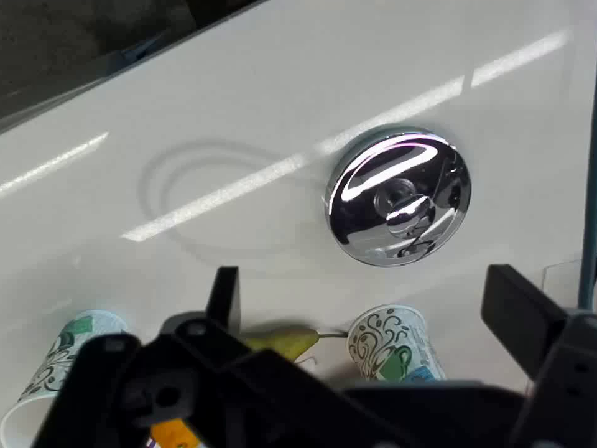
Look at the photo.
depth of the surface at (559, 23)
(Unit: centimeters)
The camera is 36.4cm from the surface at (559, 23).

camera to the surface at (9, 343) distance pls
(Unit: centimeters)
Depth: 41.9cm.

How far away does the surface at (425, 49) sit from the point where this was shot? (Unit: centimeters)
Close to 35.7cm.

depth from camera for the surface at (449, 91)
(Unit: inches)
Approximately 14.8in.

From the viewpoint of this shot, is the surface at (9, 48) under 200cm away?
yes

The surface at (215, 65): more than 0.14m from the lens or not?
yes

